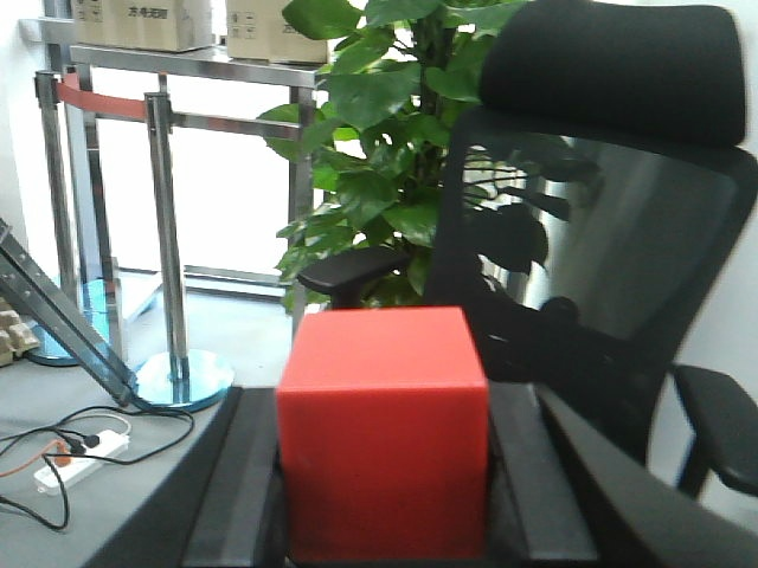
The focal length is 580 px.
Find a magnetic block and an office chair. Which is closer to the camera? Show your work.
Magnetic block: pixel (384, 432), depth ~ 10.0 cm
Office chair: pixel (617, 214), depth ~ 94.6 cm
Comparison: 10.0 < 94.6
Answer: magnetic block
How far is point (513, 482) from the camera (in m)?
0.105
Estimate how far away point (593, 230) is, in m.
0.971
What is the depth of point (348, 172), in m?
1.379
